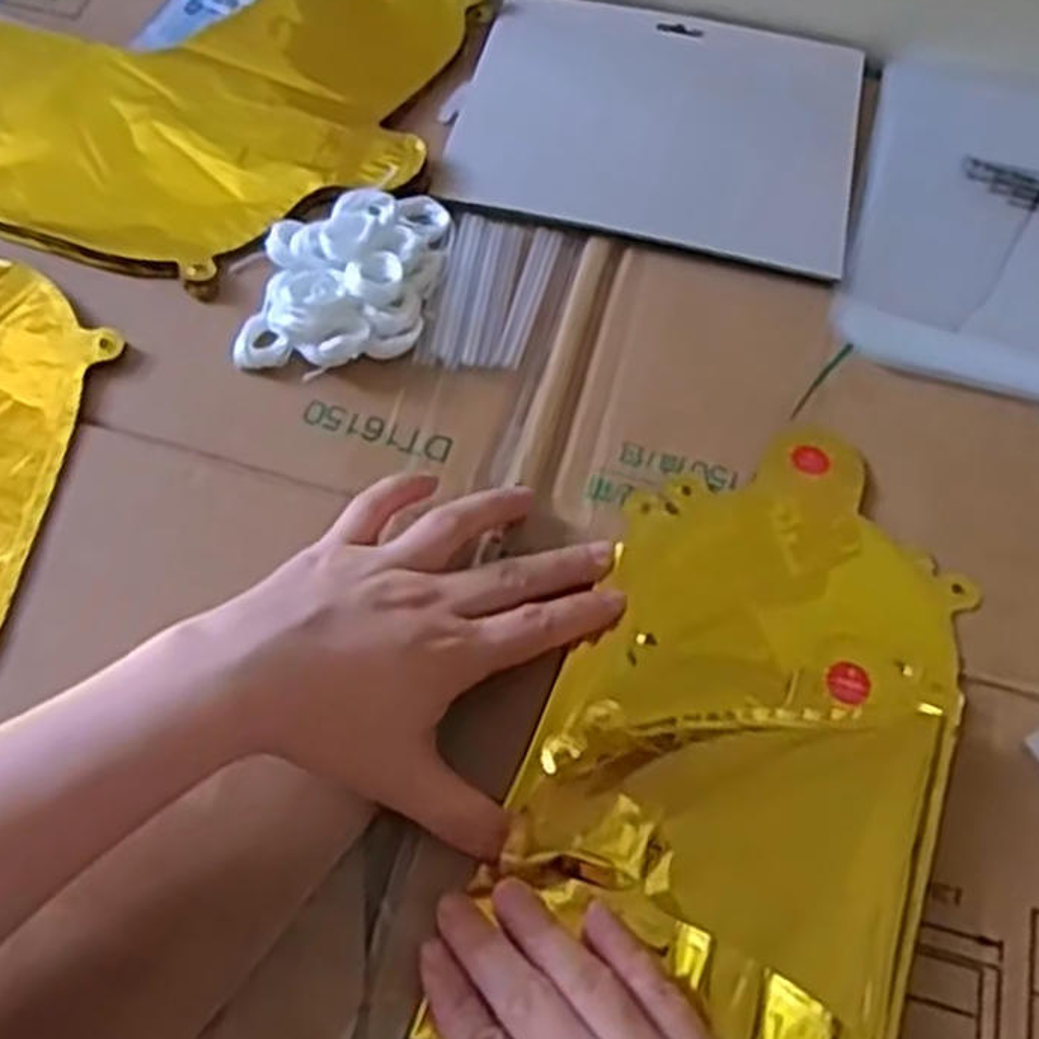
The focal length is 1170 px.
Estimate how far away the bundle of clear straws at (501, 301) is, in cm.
51.9
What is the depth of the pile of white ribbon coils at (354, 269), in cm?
50.9
